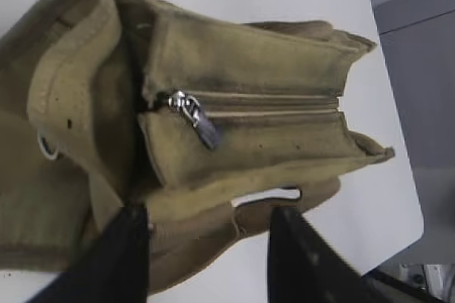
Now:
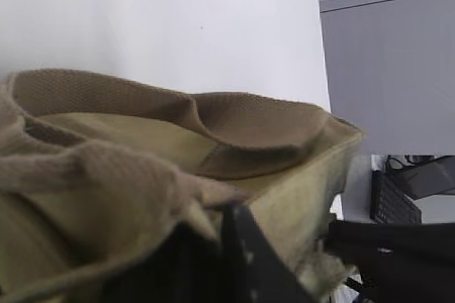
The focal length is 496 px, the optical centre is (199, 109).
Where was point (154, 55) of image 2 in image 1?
hidden
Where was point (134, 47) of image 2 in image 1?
hidden
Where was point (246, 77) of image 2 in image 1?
hidden
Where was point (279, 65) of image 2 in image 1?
hidden
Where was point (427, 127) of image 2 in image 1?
out of view
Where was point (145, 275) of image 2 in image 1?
on the gripper
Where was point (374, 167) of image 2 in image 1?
out of view
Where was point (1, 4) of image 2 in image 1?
out of view
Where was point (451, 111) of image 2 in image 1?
out of view
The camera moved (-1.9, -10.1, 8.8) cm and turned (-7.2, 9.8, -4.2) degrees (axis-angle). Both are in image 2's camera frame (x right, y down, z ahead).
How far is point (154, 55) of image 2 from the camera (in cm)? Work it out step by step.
Same point in image 1: hidden, so can't triangulate
Estimated depth ≈ 41.0 cm
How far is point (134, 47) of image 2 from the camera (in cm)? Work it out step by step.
Same point in image 1: hidden, so can't triangulate
Estimated depth ≈ 39.2 cm
